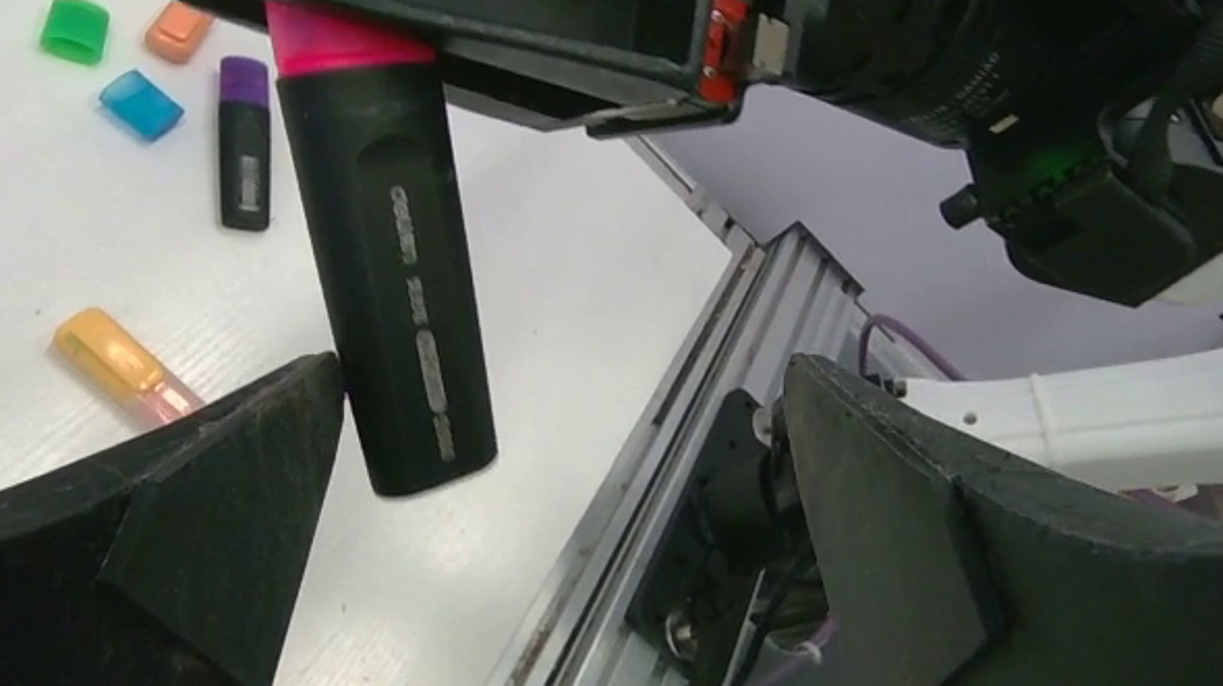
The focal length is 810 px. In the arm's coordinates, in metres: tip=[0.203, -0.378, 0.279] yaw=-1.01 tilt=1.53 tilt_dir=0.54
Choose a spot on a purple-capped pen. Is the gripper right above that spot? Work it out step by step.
Purple-capped pen: pixel (245, 81)
Where the gripper would land: (214, 643)
Gap right in the picture ≈ -0.064 m (measured in the arm's xy plane; from this camera angle, the point appears right of the landing spot)
Gap up in the picture ≈ 0.276 m
Picture right, in the arm's axes = (cos(yaw), sin(yaw)) = (cos(-1.01), sin(-1.01)) = (0.532, -0.847)
Picture up, in the arm's axes = (-sin(yaw), cos(yaw)) = (0.847, 0.532)
Move = gap right × picture right + gap up × picture up = -0.064 × (0.532, -0.847) + 0.276 × (0.847, 0.532) = (0.200, 0.201) m
New position = tip + move = (0.203, -0.378) + (0.200, 0.201) = (0.403, -0.177) m
Distance to move = √(0.200² + 0.201²) = 0.284 m
Lined up (within 0.02 m)? 0.284 ≥ 0.02, so no
